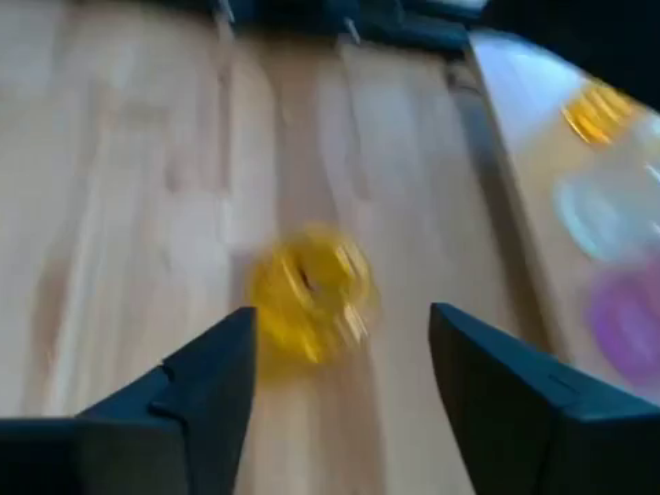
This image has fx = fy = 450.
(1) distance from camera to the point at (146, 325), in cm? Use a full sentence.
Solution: Measured from the camera, the point at (146, 325) is 24 cm away.
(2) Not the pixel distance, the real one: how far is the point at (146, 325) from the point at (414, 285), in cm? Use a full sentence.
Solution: The actual distance between the point at (146, 325) and the point at (414, 285) is close to 17 cm.
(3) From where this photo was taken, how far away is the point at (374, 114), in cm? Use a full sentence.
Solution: The point at (374, 114) has a depth from the camera of 38 cm.
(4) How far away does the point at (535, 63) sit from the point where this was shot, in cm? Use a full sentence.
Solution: The camera is separated from the point at (535, 63) by 39 cm.
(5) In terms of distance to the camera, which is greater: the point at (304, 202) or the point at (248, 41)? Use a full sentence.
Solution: Of the point at (304, 202) and the point at (248, 41), the more remote from the camera is the point at (248, 41).
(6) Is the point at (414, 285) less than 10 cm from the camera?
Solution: No
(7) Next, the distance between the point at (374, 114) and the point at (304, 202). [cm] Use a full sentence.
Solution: As the crow flies, the point at (374, 114) to the point at (304, 202) is 12 cm.
